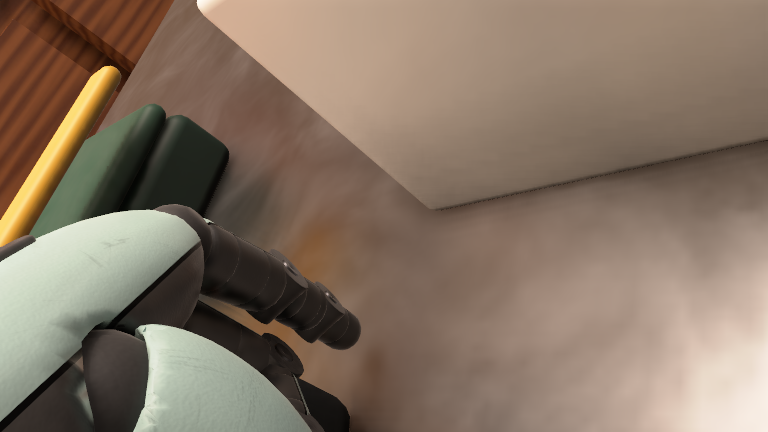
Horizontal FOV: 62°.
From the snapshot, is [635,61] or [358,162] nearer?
[635,61]

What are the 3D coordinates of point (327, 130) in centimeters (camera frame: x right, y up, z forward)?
(-2.6, 4.0, 29.5)

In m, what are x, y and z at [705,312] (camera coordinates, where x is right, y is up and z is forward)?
(0.069, -0.021, 0.136)

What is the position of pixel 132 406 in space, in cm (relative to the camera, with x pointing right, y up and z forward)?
(-2.8, -2.1, 7.2)

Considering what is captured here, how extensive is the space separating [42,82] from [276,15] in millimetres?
1587

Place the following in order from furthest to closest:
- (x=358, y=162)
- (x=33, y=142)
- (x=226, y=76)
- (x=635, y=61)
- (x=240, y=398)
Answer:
1. (x=33, y=142)
2. (x=226, y=76)
3. (x=358, y=162)
4. (x=635, y=61)
5. (x=240, y=398)

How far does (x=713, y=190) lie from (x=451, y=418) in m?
0.085

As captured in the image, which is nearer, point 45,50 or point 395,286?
point 395,286

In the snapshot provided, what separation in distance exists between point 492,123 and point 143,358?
11.2cm

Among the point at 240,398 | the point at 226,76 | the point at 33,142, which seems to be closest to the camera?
the point at 240,398

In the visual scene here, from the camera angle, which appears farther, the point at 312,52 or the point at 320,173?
the point at 320,173

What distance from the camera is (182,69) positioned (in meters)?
0.523

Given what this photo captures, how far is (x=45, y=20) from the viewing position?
1623mm

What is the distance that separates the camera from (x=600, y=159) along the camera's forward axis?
0.541ft

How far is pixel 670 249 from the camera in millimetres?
149

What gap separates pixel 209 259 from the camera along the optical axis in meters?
0.124

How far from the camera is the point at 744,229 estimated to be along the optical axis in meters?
0.140

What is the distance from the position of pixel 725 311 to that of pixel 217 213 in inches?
9.89

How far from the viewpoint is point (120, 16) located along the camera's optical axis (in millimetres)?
1678

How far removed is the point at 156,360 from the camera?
2.93 inches

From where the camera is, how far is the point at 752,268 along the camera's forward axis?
13.4 cm

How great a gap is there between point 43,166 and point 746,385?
10.36 inches
